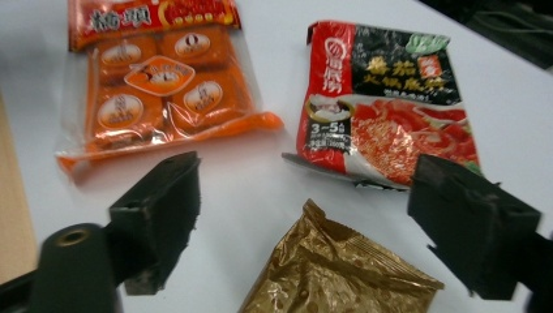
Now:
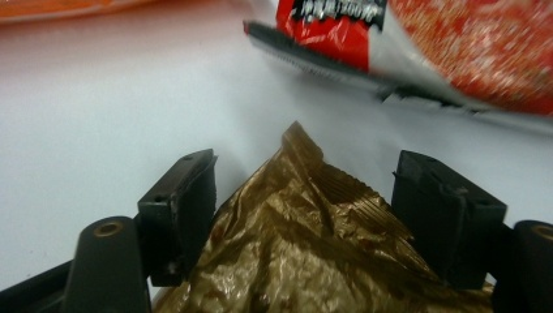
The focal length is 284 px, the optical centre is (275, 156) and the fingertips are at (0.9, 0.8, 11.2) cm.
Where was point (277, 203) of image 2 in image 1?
[305, 244]
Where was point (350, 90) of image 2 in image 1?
[337, 181]
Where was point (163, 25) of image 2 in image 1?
[226, 147]
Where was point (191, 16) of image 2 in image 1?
[241, 141]
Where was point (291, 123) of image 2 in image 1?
[307, 199]
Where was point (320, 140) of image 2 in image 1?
[323, 209]
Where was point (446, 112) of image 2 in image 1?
[386, 192]
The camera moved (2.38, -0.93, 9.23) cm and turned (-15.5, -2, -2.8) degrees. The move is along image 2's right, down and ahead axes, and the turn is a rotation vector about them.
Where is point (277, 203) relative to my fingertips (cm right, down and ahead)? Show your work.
In image 1: (305, 244)
Lens distortion: small
With the camera's turn undone = (305, 244) rotated by (15.5, 2, 2.8) degrees = (311, 166)
Parallax in y = 166 − 203 = -37 px
Pixels from centre = 166 − 156 = 10 px
Depth = (focal length × move down − pixels from centre × move ahead) / parallax = (284 × (-0.93) − 10 × 9.23) / (-37) = (-264.12 − 92.3) / (-37) = -356.42 / (-37) = 9.6 cm
Right of the camera = (x − centre x) × depth / focal length = (277 − 275) × 9.6 / 284 = 0.1 cm
Down from the camera = (y − centre y) × depth / focal length = (203 − 156) × 9.6 / 284 = 1.6 cm
Offset = (right, down, depth) − fingertips = (0.1, 1.6, 9.6) − (0.9, 0.8, 11.2) = (-0.8, 0.8, -1.6) cm
Between the fingers? yes
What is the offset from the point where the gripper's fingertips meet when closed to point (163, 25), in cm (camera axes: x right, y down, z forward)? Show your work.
In image 1: (226, 147)
Lens distortion: small
With the camera's turn undone = (226, 147) rotated by (15.5, 2, 2.8) degrees = (237, 65)
Parallax in x = 237 − 163 = 74 px
Pixels from centre = 237 − 275 = -38 px
Depth = (focal length × move right − pixels from centre × move ahead) / parallax = (284 × 2.38 − (-38) × 9.23) / 74 = (675.92 − (-350.74)) / 74 = 1026.66 / 74 = 13.9 cm
Right of the camera = (x − centre x) × depth / focal length = (163 − 275) × 13.9 / 284 = -5.5 cm
Down from the camera = (y − centre y) × depth / focal length = (25 − 156) × 13.9 / 284 = -6.4 cm
Offset = (right, down, depth) − fingertips = (-5.5, -6.4, 13.9) − (0.9, 0.8, 11.2) = (-6.4, -7.2, 2.7) cm
Between the fingers? no
